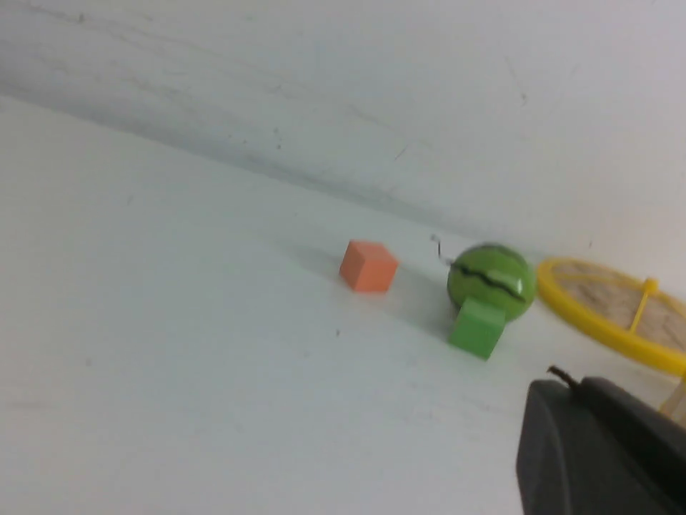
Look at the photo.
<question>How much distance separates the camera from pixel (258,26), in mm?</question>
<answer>726 mm.</answer>
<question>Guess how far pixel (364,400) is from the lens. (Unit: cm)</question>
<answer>41.7 cm.</answer>
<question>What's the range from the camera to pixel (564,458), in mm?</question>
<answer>93 mm.</answer>
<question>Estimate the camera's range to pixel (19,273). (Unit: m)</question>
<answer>0.419 m.</answer>
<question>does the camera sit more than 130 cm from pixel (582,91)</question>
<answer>No.</answer>
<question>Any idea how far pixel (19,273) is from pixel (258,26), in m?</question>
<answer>0.424 m.</answer>
